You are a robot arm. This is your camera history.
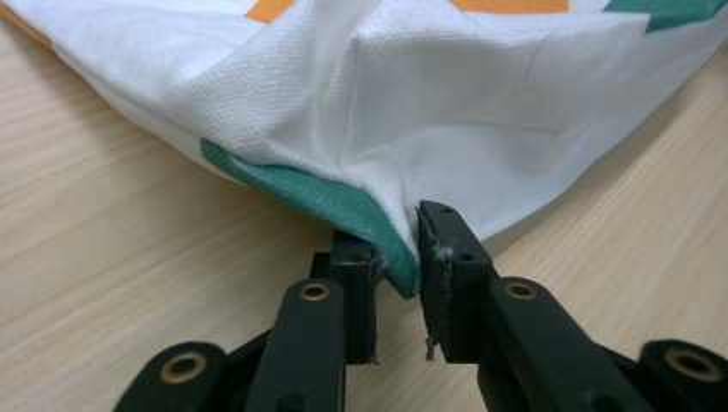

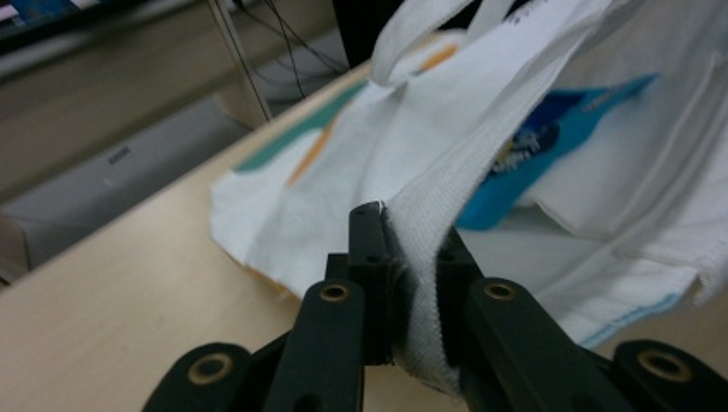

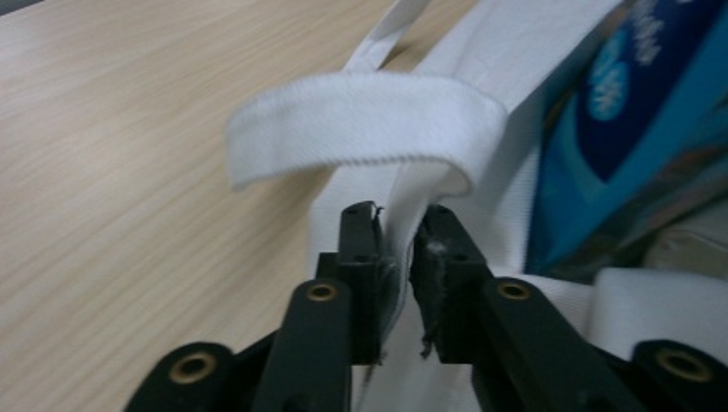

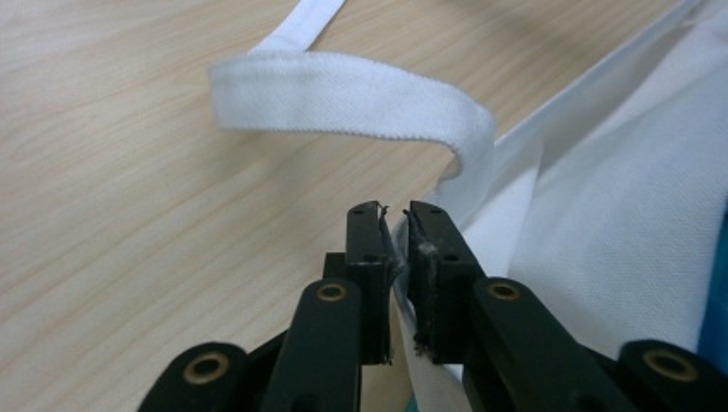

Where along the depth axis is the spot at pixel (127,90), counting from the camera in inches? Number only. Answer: 7.2
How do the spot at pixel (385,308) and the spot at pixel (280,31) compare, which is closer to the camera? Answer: spot at pixel (385,308)
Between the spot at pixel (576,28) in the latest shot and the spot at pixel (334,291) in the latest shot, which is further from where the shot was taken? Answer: spot at pixel (576,28) in the latest shot
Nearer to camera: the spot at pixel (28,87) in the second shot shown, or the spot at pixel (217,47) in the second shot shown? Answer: spot at pixel (28,87) in the second shot shown
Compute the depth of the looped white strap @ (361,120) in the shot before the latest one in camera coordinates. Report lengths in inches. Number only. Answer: 3.4
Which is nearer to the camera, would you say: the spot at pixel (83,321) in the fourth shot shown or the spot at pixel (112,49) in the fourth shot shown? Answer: spot at pixel (83,321) in the fourth shot shown
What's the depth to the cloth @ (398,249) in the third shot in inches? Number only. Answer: 3.7
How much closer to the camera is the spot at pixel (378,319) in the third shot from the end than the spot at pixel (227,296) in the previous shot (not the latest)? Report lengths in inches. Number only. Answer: 3.5
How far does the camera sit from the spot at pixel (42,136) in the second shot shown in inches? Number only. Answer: 48.5
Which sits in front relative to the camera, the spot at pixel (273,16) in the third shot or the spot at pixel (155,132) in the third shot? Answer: spot at pixel (155,132) in the third shot
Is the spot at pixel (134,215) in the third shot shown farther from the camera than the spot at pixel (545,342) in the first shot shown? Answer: Yes
